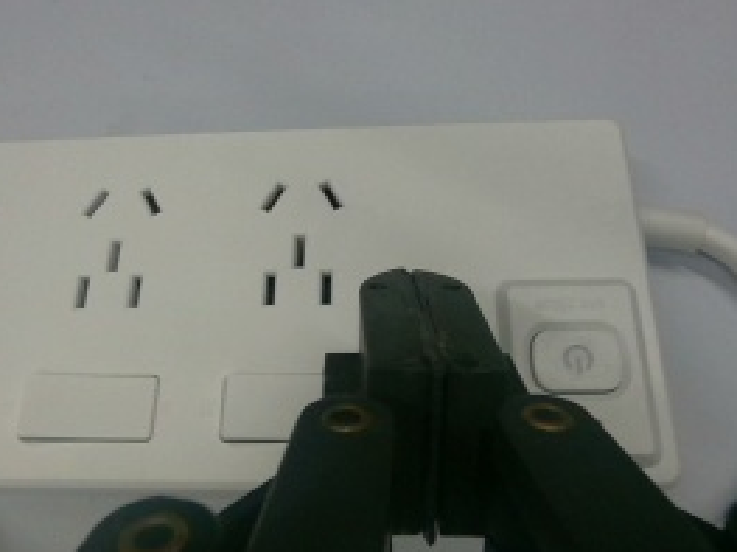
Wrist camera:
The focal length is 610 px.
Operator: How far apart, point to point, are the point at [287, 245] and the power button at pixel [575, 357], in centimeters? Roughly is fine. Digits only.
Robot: 7
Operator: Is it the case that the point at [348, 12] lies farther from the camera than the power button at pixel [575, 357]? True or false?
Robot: True.
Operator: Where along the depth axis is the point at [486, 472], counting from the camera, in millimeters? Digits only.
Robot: 73
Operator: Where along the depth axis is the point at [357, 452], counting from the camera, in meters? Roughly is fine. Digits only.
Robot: 0.06
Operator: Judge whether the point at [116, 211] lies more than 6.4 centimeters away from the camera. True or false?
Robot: True.
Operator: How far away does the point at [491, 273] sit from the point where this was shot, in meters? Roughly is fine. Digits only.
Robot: 0.14
